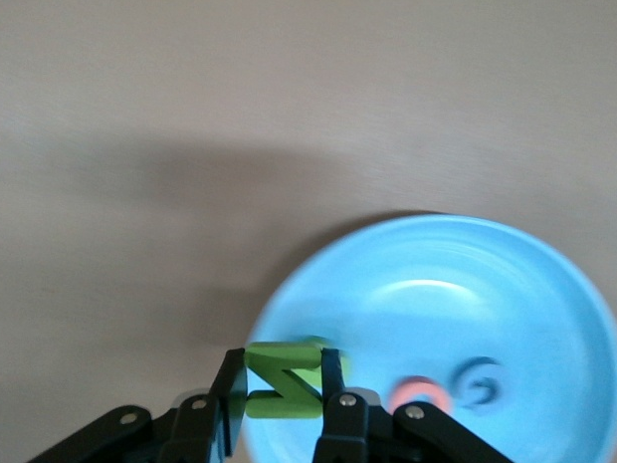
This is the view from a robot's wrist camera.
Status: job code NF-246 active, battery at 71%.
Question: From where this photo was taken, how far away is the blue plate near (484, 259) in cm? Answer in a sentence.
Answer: It's 20.4cm away.

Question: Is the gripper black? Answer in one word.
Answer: Yes

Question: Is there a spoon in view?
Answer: No, there is no spoon in view.

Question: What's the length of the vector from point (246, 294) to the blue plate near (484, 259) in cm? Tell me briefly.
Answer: About 13.1cm.

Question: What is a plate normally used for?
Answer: It is normally used for holding or serving food.

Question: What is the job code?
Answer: NF-246

